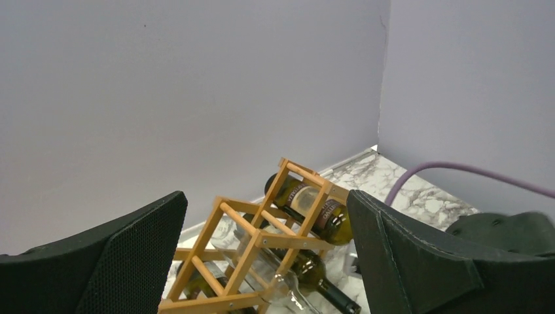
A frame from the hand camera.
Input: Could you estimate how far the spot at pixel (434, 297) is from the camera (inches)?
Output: ~2.7 in
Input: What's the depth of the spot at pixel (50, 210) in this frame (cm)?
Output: ~56.7 cm
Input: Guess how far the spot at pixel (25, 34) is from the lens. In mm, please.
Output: ~436 mm
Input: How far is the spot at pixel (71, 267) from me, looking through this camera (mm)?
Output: ~66 mm
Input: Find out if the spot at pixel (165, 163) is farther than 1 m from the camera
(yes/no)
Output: no
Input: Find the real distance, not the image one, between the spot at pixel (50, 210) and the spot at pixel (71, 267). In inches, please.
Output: ~25.8 in
